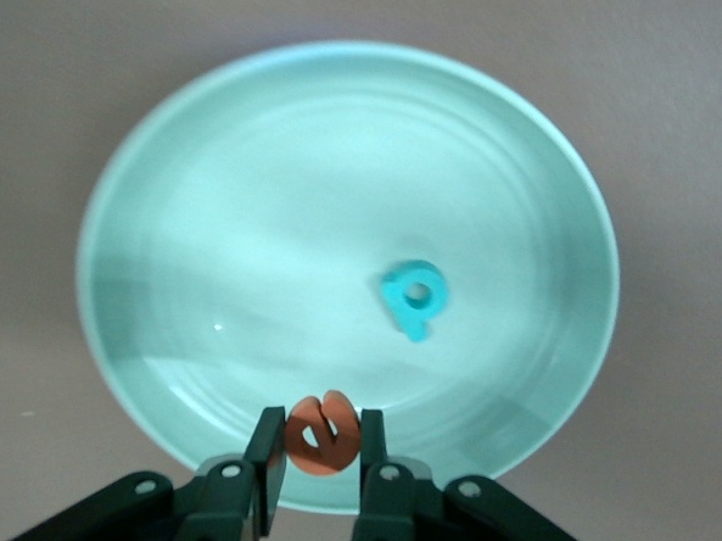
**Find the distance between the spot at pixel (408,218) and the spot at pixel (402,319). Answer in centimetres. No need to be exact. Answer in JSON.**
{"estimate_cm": 4}

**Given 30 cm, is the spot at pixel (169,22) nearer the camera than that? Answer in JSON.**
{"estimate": true}

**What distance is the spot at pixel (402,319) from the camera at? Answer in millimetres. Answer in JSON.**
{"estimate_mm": 193}

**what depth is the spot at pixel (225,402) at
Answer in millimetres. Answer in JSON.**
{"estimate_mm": 213}

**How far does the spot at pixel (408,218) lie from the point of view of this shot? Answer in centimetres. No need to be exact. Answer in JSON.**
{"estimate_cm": 18}

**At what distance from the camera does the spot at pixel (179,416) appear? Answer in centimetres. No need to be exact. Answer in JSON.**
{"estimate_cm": 21}

